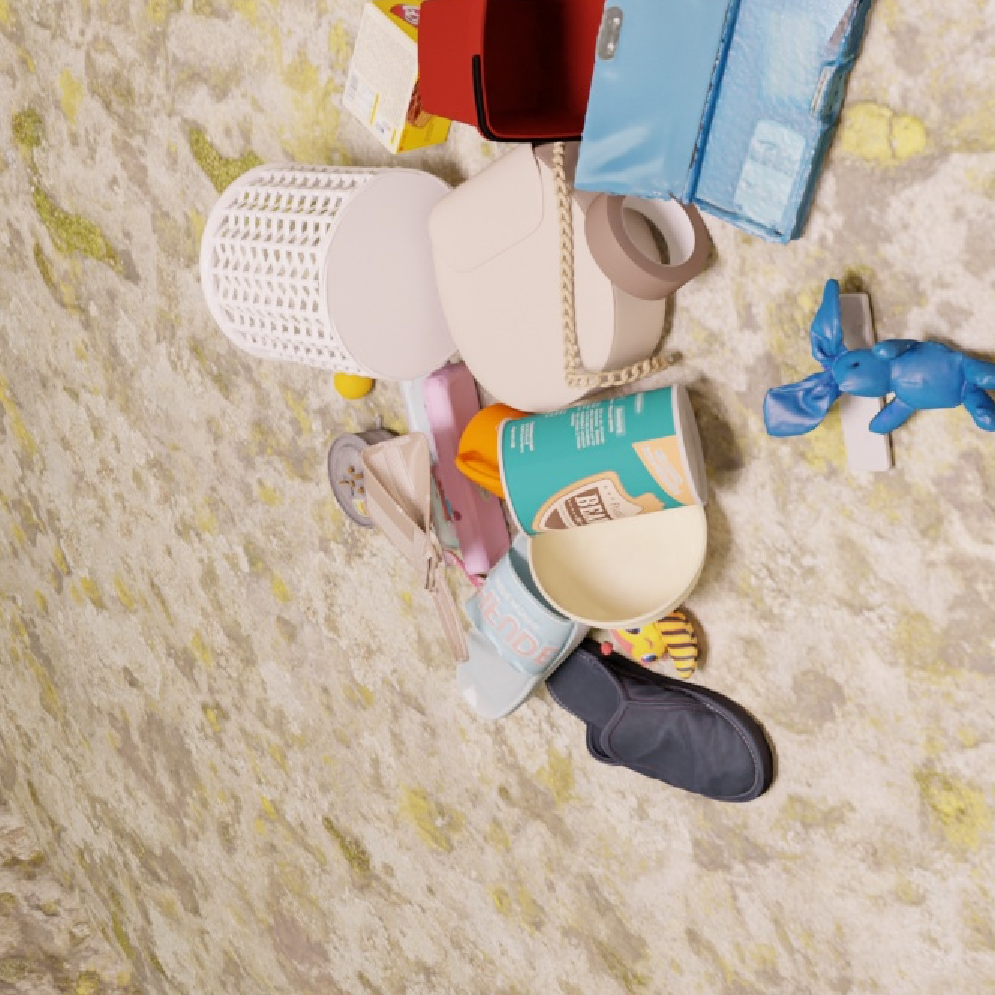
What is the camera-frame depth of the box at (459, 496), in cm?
133.9
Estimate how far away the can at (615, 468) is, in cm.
109.4
